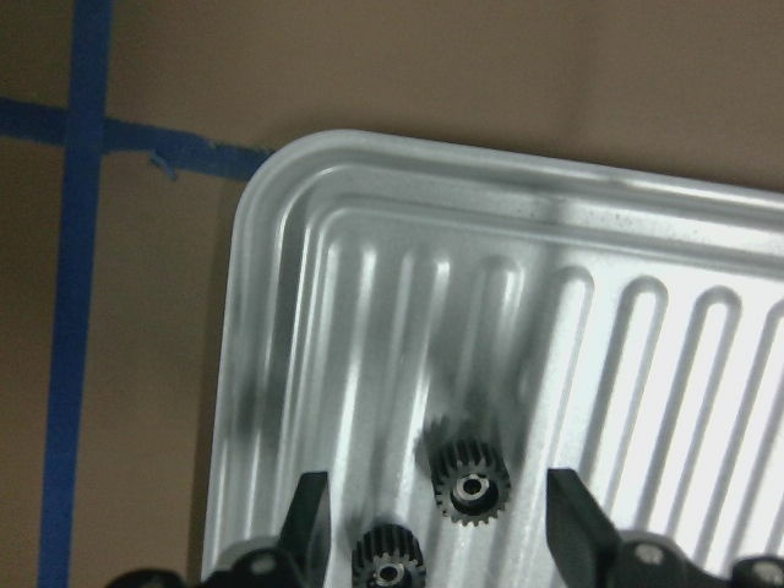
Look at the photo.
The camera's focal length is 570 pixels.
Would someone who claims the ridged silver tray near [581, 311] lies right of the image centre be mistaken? no
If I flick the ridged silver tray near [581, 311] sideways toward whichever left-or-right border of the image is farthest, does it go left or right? left
